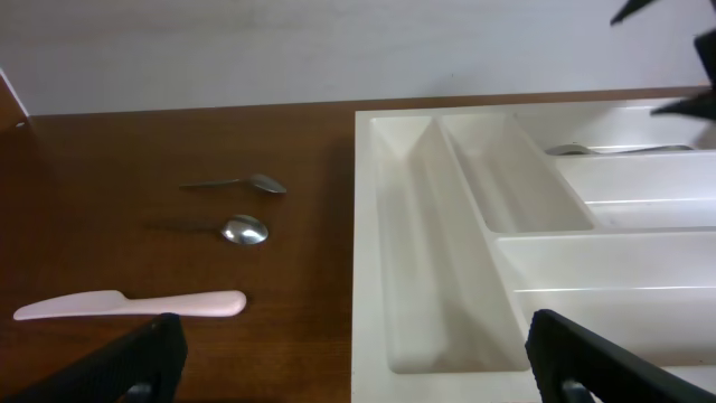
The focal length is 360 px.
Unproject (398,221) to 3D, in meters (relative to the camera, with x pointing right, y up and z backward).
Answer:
(0.037, -0.018, -0.344)

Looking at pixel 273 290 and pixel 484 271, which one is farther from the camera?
pixel 273 290

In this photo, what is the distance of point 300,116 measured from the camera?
539mm

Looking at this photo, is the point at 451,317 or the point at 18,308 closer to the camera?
the point at 451,317

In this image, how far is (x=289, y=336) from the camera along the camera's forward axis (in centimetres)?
25.3

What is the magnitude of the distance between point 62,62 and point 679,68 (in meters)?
0.936

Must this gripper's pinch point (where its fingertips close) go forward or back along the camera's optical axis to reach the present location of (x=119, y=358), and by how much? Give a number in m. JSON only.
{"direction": "back", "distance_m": 0.025}

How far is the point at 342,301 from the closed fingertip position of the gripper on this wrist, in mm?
184

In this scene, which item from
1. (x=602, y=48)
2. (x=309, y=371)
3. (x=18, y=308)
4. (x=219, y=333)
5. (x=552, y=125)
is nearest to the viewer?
(x=309, y=371)

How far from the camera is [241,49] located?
0.532 metres

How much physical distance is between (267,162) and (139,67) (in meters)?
0.294

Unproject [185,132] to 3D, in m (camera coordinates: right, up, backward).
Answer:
(-0.250, 0.100, -0.520)

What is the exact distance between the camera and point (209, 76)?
21.83 inches

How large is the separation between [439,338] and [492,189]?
0.186 meters

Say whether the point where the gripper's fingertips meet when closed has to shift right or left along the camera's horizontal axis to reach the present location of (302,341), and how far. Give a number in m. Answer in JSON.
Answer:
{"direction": "left", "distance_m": 0.038}

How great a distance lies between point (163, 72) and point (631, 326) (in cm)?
63.9

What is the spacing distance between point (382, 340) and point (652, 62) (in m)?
0.624

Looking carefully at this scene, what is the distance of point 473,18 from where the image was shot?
507 mm

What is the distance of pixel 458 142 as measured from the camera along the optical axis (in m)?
0.419

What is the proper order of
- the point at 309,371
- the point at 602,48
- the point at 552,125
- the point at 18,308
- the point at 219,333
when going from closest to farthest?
the point at 309,371 < the point at 219,333 < the point at 18,308 < the point at 552,125 < the point at 602,48

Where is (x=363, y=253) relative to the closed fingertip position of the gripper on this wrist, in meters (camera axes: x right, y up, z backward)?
(0.003, 0.000, -0.142)

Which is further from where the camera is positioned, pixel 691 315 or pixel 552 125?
pixel 552 125

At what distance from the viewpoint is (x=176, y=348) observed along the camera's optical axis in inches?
3.60

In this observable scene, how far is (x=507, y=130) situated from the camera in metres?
0.394

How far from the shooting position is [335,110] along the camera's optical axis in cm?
55.5

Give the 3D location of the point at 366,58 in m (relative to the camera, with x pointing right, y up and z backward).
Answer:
(0.011, 0.213, -0.538)
